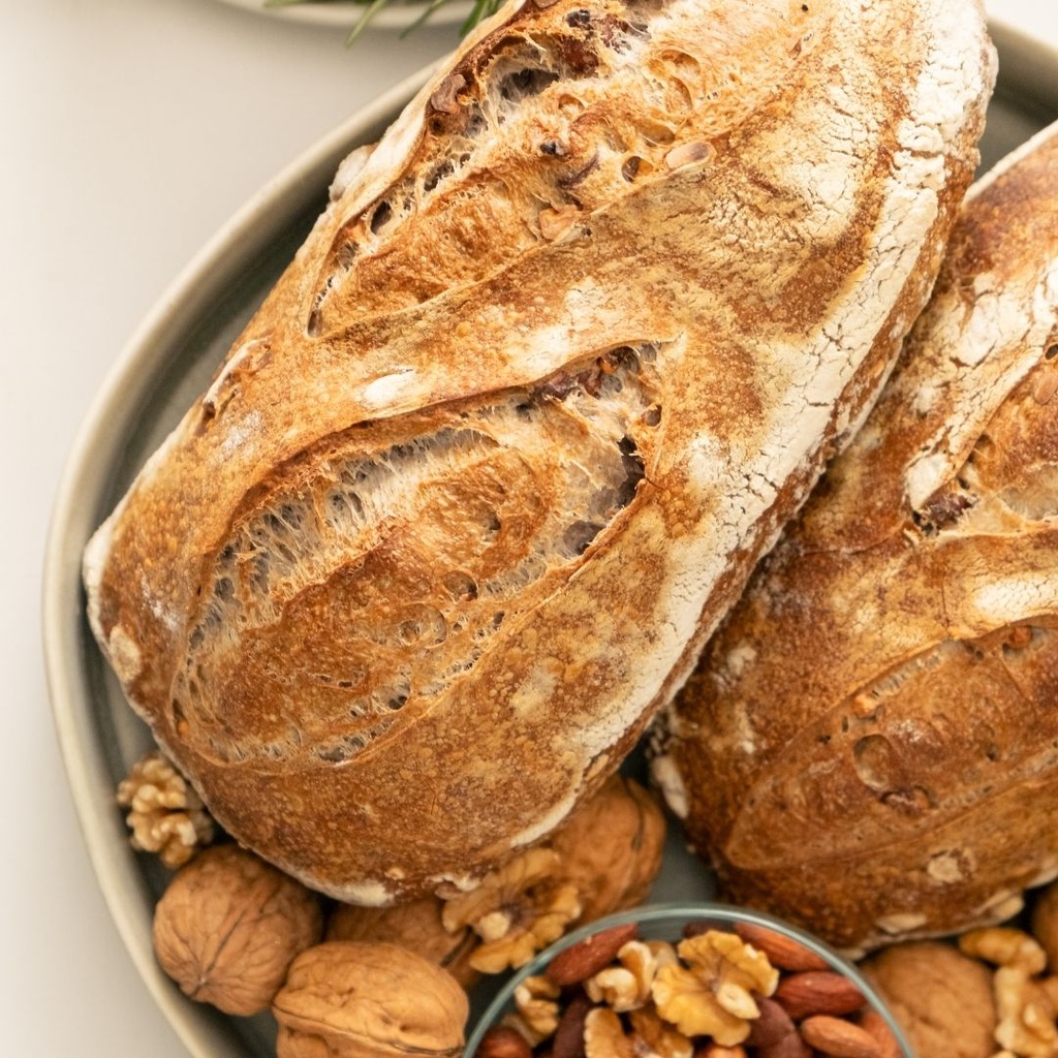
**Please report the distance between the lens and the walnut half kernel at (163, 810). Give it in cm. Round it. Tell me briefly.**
Looks like 46 centimetres.

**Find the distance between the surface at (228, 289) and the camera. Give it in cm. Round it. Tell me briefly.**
Roughly 47 centimetres from the viewpoint.

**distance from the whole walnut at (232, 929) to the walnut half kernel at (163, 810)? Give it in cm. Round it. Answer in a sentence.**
It's about 3 centimetres.

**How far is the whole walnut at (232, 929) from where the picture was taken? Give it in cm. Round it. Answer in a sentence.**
The camera is 44 centimetres from the whole walnut at (232, 929).

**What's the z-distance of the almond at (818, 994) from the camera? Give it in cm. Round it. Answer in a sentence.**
I'd estimate 44 centimetres.

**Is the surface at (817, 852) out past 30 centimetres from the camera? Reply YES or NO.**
YES.

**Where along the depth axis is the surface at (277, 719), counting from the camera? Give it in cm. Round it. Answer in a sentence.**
The camera is 42 centimetres from the surface at (277, 719).

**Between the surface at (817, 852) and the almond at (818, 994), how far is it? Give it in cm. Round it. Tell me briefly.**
Best guess: 3 centimetres.

